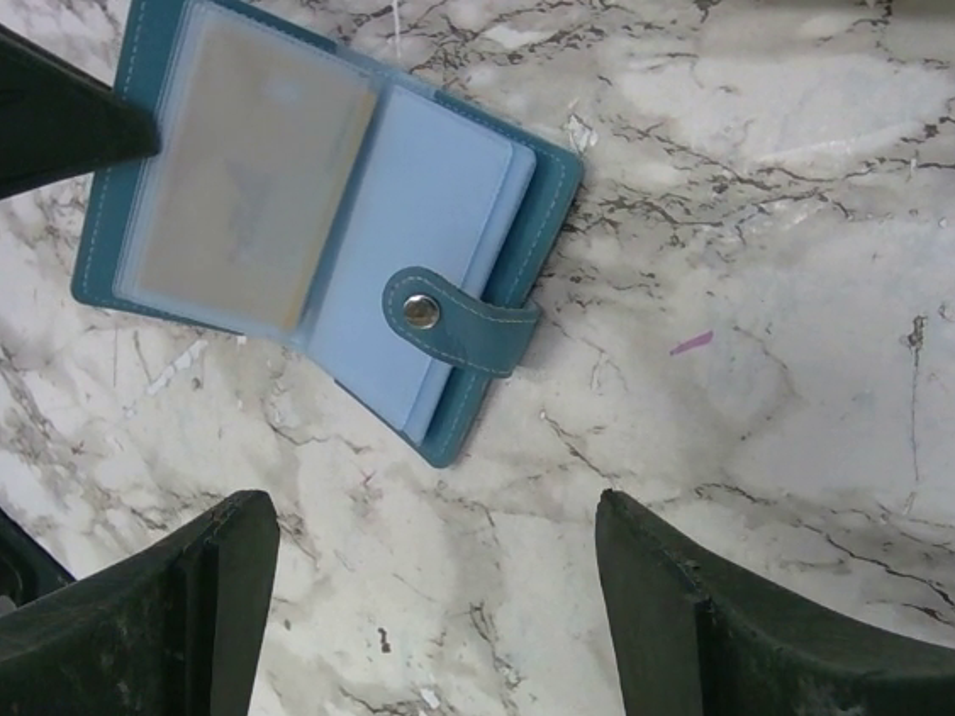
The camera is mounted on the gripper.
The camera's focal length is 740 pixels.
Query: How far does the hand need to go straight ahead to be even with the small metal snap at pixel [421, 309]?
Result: Still 0.071 m.
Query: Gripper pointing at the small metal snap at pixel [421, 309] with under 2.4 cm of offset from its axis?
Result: yes
